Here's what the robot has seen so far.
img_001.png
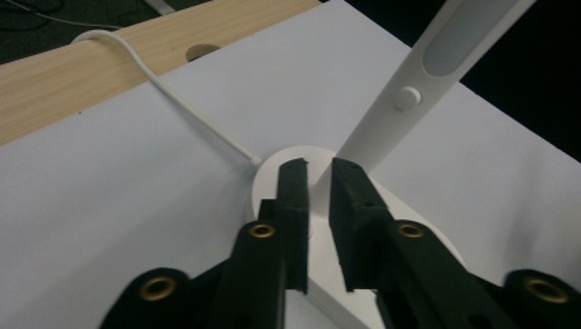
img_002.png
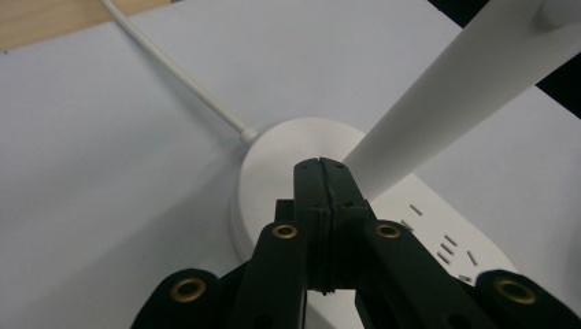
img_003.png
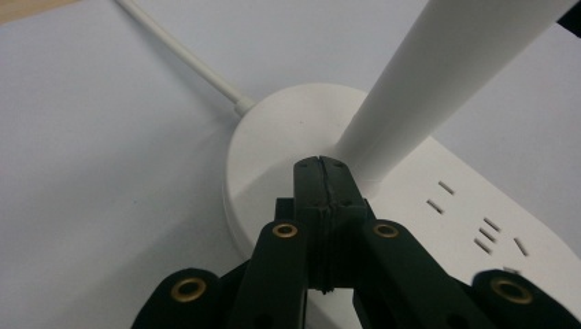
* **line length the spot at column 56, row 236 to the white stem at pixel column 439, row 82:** 14.5 centimeters
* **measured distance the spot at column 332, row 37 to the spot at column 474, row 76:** 16.3 centimeters
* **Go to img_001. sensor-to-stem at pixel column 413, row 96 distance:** 11.8 centimeters
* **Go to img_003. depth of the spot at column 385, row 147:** 9.3 centimeters
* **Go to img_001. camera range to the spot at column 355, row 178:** 9.4 centimeters
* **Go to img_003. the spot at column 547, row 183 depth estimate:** 18.9 centimeters
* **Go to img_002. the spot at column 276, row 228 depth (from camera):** 7.2 centimeters
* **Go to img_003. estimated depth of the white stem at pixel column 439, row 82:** 6.8 centimeters
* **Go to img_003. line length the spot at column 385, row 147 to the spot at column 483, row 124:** 15.2 centimeters
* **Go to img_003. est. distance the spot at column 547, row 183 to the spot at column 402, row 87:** 18.1 centimeters
